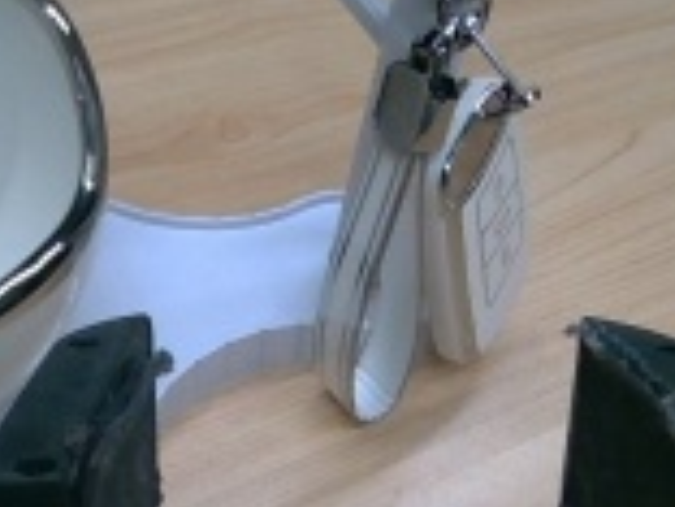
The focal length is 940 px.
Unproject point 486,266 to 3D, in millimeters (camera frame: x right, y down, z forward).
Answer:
(36, 4, 234)

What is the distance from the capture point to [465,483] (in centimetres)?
23.6

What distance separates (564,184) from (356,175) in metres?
0.13

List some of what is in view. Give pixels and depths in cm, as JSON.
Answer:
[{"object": "strap", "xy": [482, 218], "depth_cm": 22.5}, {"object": "white post", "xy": [382, 249], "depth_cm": 22.2}]

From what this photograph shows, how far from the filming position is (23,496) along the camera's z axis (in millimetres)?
69

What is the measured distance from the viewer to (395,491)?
0.23 m

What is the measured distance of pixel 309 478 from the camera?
0.750 ft

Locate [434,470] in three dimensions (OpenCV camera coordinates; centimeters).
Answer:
(2.4, 5.5, 23.7)

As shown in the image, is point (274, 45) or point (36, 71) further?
point (274, 45)

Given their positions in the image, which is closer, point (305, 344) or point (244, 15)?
point (305, 344)

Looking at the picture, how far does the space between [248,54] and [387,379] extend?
6.89 inches

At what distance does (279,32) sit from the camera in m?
0.38

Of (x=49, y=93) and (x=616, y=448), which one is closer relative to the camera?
(x=616, y=448)

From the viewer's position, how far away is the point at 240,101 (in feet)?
1.12

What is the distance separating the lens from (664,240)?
12.67 inches

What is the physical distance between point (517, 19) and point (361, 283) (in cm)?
23.3

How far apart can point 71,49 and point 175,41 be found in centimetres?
17.0

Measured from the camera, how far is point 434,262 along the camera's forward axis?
8.90 inches
